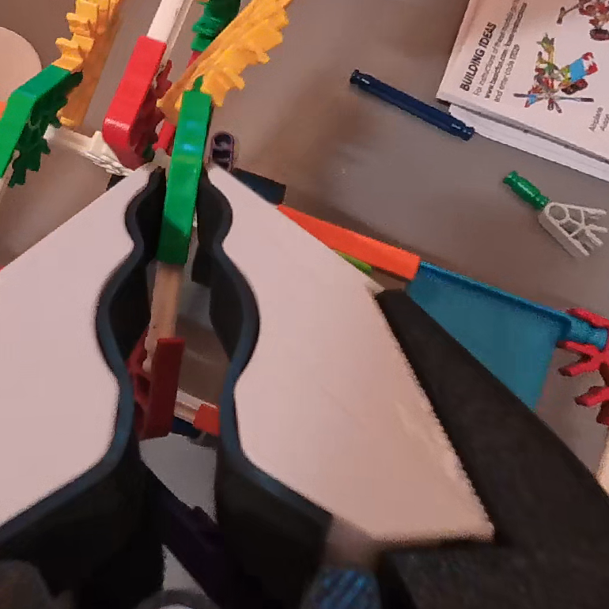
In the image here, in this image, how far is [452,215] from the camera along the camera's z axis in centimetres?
26.3

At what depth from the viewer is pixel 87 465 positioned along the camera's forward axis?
0.068 meters

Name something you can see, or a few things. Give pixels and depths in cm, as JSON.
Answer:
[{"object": "green connector", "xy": [185, 174], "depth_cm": 12.4}, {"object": "colourful rod-and-connector toy model", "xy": [140, 84], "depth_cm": 12.7}, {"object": "white connector", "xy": [571, 223], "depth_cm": 26.5}]

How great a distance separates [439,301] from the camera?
0.167 m

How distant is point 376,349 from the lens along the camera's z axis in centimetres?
8.9

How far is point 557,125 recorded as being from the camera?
0.883 ft

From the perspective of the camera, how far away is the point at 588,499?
75 millimetres

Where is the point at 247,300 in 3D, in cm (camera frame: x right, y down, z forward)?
(-0.9, -0.1, 9.6)

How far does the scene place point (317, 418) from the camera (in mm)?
78

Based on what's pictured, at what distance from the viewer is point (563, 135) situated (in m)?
0.268

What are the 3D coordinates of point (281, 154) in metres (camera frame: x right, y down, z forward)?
(-0.011, -0.063, 0.258)
